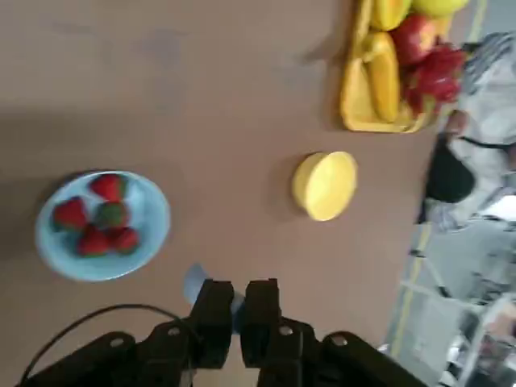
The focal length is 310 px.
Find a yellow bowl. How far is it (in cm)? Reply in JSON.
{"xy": [325, 185], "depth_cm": 56.1}
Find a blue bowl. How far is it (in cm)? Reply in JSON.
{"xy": [104, 223], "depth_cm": 33.2}
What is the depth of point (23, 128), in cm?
28.6
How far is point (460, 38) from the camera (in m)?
0.711
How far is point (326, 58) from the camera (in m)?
0.485
